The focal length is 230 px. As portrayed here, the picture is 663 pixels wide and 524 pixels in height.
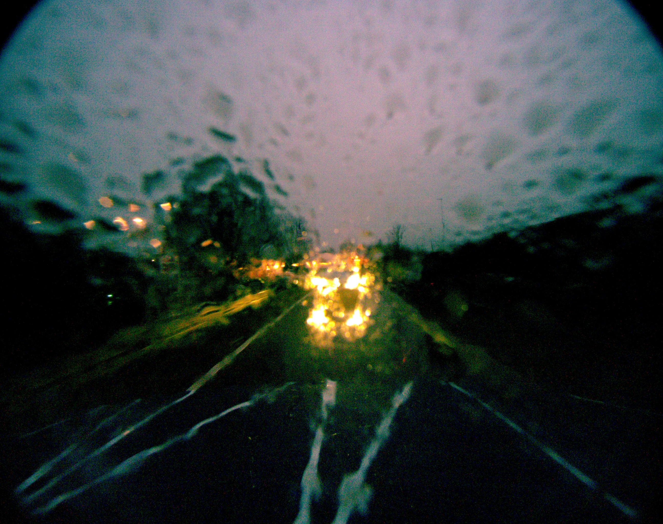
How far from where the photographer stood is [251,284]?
3341 cm

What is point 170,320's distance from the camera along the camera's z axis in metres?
16.4

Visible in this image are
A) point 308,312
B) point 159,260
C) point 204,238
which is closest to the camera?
point 308,312

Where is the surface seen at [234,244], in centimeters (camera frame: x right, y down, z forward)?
(-420, -83, 997)

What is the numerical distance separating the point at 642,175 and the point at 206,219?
59533 millimetres

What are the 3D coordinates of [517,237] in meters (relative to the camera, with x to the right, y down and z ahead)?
(12.09, -1.77, 15.27)

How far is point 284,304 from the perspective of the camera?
32.8 ft

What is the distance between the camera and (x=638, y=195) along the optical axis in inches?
1392

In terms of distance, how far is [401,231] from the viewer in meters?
14.9

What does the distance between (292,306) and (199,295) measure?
21681 millimetres

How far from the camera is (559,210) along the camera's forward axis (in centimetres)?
1188

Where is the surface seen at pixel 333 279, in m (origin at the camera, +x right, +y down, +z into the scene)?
(0.03, 0.63, 9.96)

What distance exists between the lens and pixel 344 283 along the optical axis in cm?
1020

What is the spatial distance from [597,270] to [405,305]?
785cm

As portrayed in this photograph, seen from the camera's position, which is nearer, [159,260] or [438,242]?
[159,260]

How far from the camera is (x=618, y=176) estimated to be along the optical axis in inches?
1483

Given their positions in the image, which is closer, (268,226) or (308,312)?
(308,312)

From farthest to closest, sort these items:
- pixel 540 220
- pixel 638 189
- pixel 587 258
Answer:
pixel 638 189, pixel 540 220, pixel 587 258

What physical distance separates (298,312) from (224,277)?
5691 millimetres

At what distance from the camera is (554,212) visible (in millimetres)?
12071

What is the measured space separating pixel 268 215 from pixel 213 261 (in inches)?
154

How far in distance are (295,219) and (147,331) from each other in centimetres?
2075
